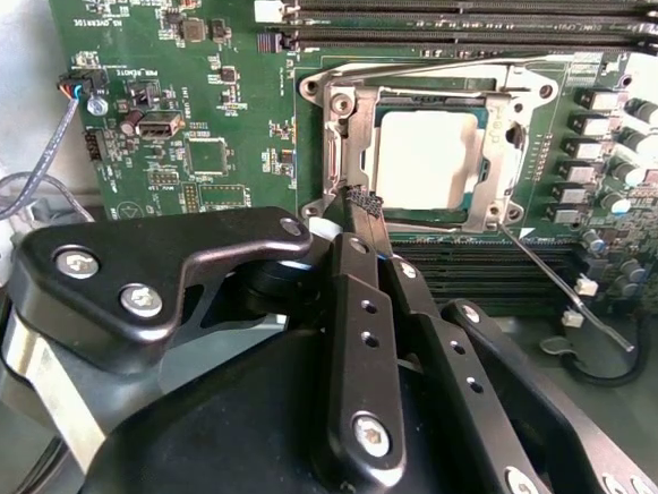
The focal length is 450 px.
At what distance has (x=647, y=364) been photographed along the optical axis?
22.1 cm

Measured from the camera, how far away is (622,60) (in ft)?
0.574

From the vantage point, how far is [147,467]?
0.054m

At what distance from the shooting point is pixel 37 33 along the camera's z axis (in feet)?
0.585

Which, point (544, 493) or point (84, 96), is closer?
point (544, 493)

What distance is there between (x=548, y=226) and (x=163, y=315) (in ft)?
0.641

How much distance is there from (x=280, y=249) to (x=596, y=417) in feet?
0.581

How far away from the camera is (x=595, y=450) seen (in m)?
0.087

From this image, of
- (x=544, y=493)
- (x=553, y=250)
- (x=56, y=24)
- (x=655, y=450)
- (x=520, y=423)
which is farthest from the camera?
(x=553, y=250)

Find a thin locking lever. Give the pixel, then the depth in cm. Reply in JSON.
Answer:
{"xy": [564, 286], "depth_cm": 21.3}

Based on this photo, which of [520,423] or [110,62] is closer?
[520,423]

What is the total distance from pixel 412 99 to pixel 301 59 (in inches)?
1.82

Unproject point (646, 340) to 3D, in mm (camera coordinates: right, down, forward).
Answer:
(154, 45, 219)

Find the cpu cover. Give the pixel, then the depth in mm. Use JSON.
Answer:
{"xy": [342, 144], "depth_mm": 186}

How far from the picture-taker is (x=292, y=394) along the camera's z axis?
0.074 m

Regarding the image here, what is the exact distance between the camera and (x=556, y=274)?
0.224 meters

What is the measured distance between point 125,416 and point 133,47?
0.498 feet

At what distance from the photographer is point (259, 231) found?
4.14 inches

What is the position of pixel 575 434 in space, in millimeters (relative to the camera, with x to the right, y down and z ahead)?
(49, 37, 89)
